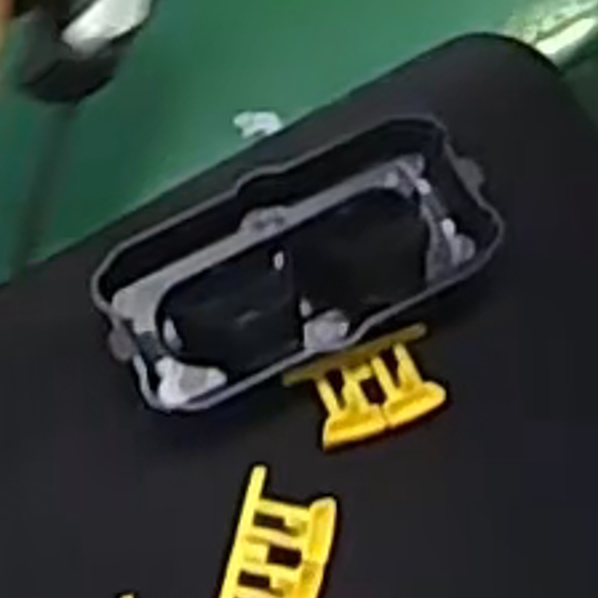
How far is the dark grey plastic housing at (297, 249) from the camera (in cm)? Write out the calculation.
Endpoints: (109, 344), (484, 184)
Physical size ≈ 11.7 cm
Apparent size = √((484 - 109)² + (344 - 184)²) = 408 px
Focal length ≈ 1510 px
Depth = focal length · physical size / apparent size = 1510 · 11.7 / 408 = 43.3 cm
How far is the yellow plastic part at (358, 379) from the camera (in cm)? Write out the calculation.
Endpoints: (289, 384), (424, 328)
Physical size ≈ 4.2 cm
Apparent size = √((424 - 289)² + (384 - 328)²) = 146 px
Depth = focal length · physical size / apparent size = 1510 · 4.2 / 146 = 43.4 cm
